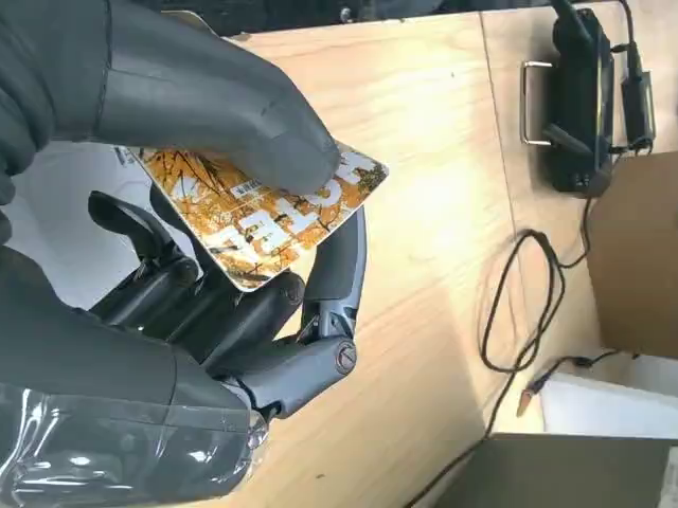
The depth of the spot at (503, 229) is 47.3 centimetres.
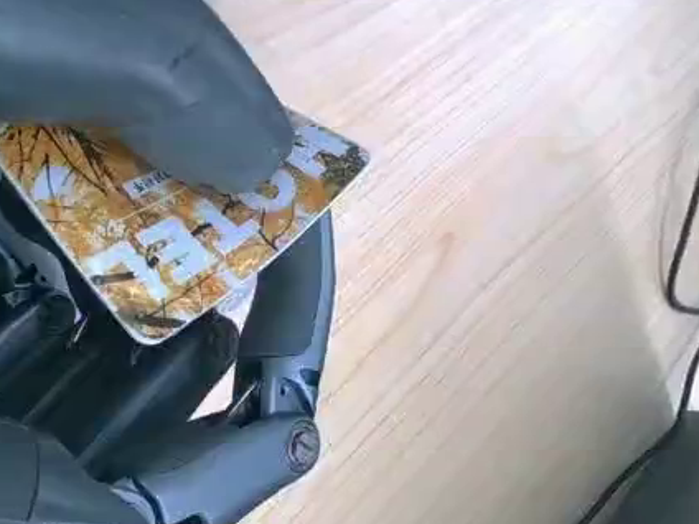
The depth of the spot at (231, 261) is 12.2 centimetres.
